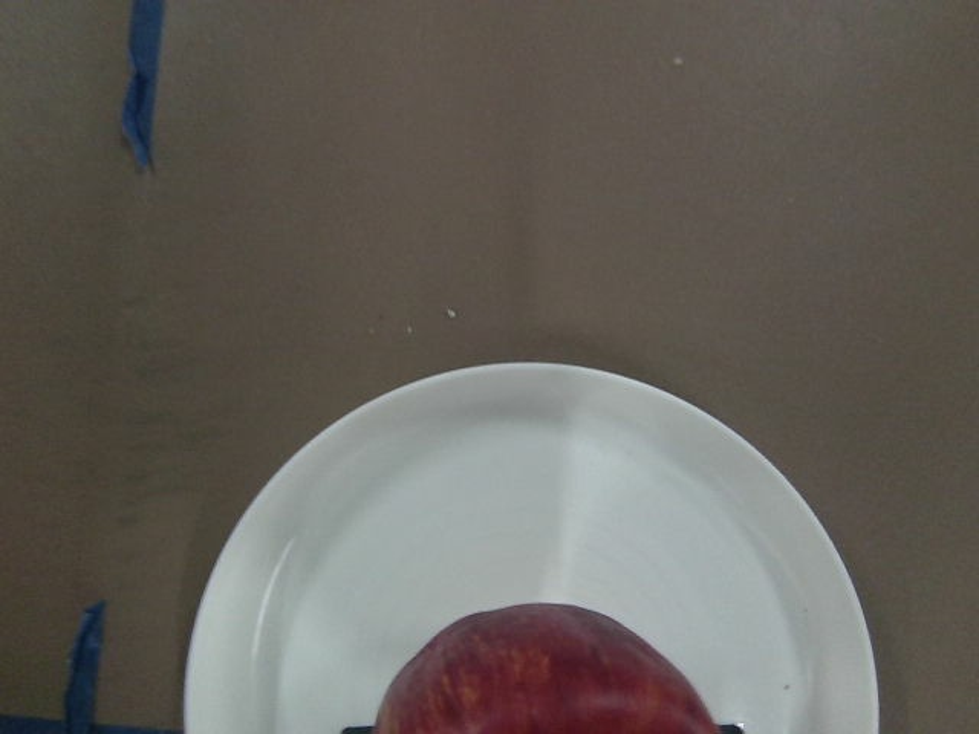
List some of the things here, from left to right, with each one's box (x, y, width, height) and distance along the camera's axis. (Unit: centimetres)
blue tape strip: [64, 601, 42, 133], 24.2 cm
blue tape strip: [122, 0, 43, 167], 25.4 cm
white plate: [185, 364, 693, 370], 24.0 cm

